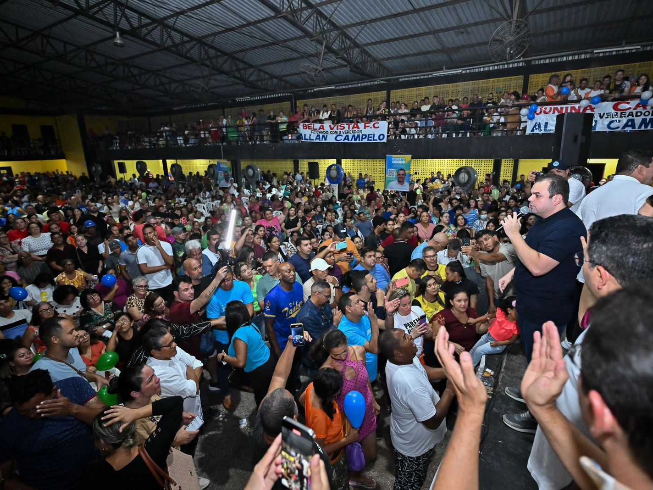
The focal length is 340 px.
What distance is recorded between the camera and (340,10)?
35.1ft

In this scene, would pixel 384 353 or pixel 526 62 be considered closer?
pixel 384 353

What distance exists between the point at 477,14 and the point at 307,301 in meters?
10.8

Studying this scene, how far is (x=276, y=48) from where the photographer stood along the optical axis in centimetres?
1404

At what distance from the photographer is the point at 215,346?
4.03m

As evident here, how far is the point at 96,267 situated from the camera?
20.3 ft

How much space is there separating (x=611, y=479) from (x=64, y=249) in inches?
287

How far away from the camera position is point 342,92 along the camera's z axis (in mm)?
17691

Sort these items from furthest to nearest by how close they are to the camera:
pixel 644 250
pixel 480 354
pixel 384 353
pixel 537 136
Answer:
pixel 537 136 → pixel 480 354 → pixel 384 353 → pixel 644 250

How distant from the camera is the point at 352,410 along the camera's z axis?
2.40 metres

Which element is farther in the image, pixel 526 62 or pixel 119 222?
pixel 526 62

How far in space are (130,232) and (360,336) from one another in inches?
188

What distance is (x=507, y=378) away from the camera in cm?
291

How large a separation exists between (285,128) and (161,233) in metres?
10.0

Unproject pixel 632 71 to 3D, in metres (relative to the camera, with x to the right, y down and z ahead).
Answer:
(10.63, -6.03, 11.54)

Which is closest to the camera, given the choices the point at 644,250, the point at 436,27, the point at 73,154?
the point at 644,250

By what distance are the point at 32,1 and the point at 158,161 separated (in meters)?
17.3

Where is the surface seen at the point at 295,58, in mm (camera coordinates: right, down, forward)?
(-1360, -8151, 14737)

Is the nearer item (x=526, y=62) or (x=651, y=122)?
(x=651, y=122)

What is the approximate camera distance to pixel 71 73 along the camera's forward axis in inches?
727

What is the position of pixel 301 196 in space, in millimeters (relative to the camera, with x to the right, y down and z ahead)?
(-837, -1682, 11633)

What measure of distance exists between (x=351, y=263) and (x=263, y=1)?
29.5 ft

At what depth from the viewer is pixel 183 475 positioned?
7.35 ft
